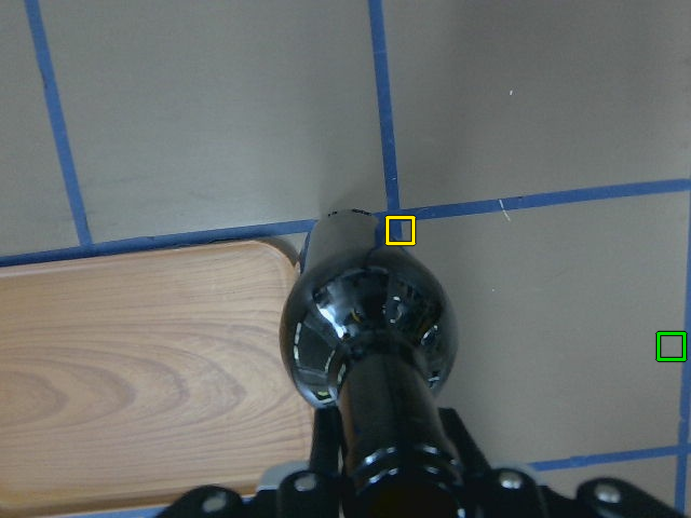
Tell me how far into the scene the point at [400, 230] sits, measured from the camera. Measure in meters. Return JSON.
{"answer_m": 0.397}
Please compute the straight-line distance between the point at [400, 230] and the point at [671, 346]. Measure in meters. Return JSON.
{"answer_m": 0.257}
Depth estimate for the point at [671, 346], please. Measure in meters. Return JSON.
{"answer_m": 0.427}
